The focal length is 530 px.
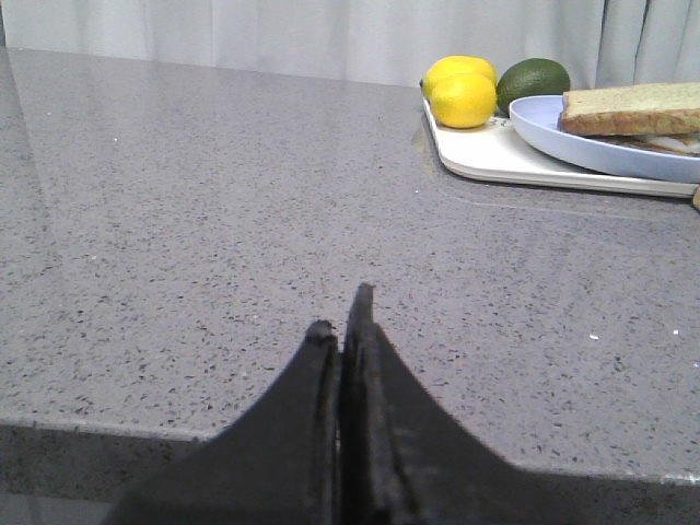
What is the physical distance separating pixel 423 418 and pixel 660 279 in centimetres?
28.8

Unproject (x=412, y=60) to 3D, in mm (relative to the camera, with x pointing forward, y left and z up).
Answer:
(751, -86, 248)

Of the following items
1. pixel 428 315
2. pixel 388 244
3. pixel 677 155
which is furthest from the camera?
pixel 677 155

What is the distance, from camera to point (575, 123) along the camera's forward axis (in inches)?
17.90

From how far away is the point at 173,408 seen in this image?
196 mm

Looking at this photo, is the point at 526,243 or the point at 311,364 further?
the point at 526,243

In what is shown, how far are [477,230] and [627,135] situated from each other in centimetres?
19.4

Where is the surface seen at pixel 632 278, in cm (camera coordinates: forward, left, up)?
(30.9, -16.1, -2.3)

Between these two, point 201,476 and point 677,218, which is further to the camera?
point 677,218

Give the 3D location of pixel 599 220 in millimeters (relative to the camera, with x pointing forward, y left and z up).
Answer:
(383, -177, 13)

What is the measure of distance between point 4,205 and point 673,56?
0.787 metres

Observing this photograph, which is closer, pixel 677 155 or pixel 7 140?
pixel 677 155

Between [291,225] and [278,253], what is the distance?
38 millimetres

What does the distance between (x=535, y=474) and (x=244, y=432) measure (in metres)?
0.146

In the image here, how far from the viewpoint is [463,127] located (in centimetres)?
55.3

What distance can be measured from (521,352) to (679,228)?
219mm

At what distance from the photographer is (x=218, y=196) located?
0.367 m

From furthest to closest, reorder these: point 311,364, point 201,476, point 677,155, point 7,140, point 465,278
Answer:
point 7,140 → point 677,155 → point 465,278 → point 311,364 → point 201,476

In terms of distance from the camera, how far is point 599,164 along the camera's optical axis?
43.3 centimetres

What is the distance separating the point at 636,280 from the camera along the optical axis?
0.308 metres

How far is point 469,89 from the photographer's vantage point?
1.769 feet

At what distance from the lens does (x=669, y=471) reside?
7.38 inches

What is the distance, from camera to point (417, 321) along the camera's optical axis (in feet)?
0.839
